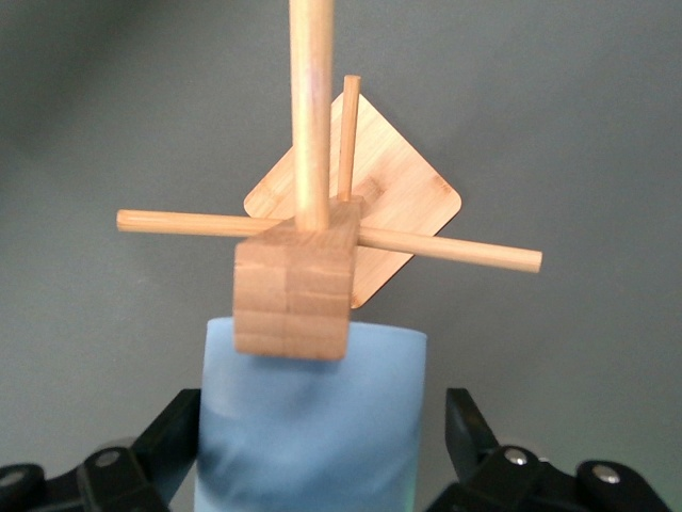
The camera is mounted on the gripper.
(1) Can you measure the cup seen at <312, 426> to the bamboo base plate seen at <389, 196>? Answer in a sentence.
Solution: The Euclidean distance from the cup seen at <312, 426> to the bamboo base plate seen at <389, 196> measures 31.4 cm.
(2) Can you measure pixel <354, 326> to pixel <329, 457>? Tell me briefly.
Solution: The Euclidean distance from pixel <354, 326> to pixel <329, 457> measures 3.7 cm.
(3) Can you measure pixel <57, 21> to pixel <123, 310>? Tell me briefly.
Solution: The Euclidean distance from pixel <57, 21> to pixel <123, 310> measures 29.8 cm.
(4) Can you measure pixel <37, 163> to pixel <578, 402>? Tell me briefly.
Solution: The Euclidean distance from pixel <37, 163> to pixel <578, 402> measures 62.9 cm.
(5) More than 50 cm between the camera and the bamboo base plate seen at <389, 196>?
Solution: no
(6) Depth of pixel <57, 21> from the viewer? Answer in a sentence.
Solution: From where the picture was taken, pixel <57, 21> is about 40.4 cm away.
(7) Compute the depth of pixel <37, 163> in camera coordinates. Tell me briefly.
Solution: Along the camera's viewing axis, pixel <37, 163> is 42.9 cm out.
